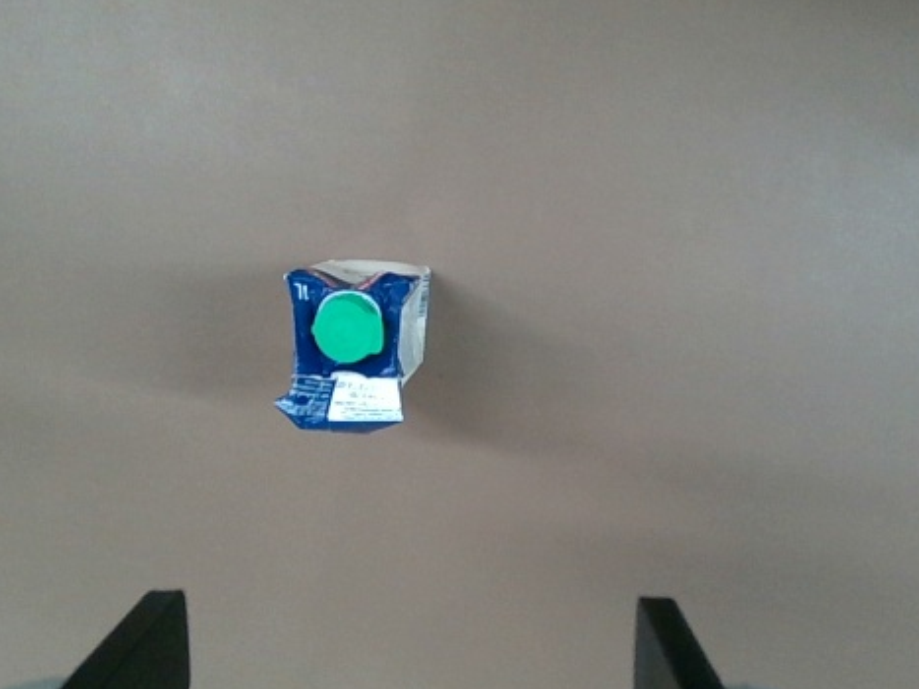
If the hand keeps moving straight where it points, how far until the fingertips are level with the milk at pixel (351,347)? Give it in centimeters.
19.9

Determine the lateral and vertical displacement of the end effector required to align it with the milk at pixel (351,347) in the end effector's frame. Give it in centimeters. Count left and down as positive.
4.3, -3.2

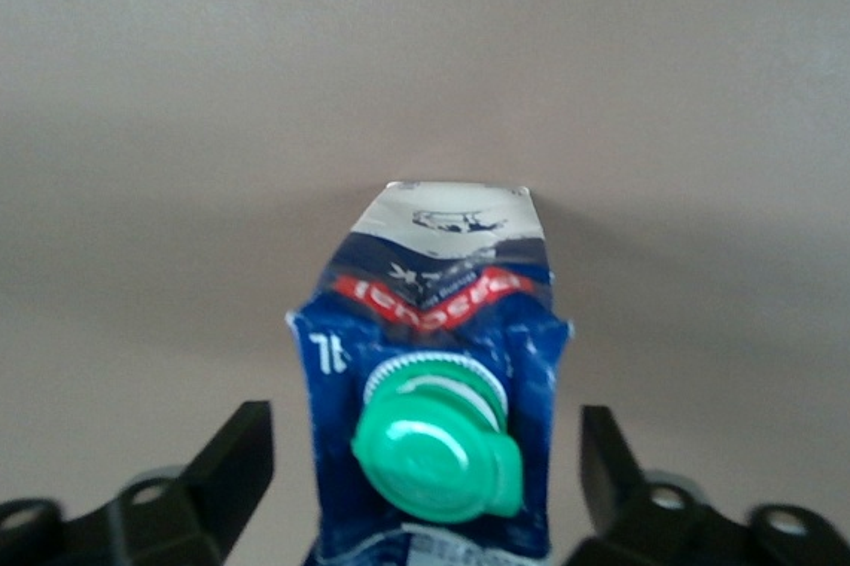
Determine the lateral and vertical displacement of the end effector required to align it with the milk at pixel (438,303) in the end effector's frame. Give it in centimeters. Positive means left and down.
-0.3, -3.8

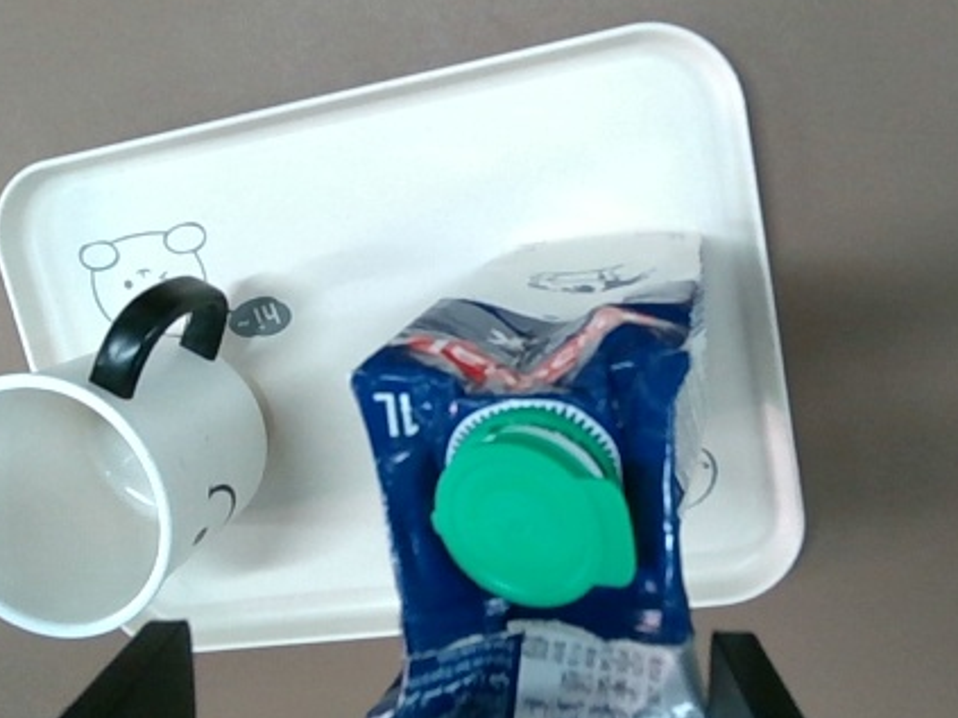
Determine the lateral and vertical displacement of the end effector required to align it with the green cap at pixel (535,510) in the end effector's frame. Give it in centimeters. Count left and down as positive.
-1.4, -3.1

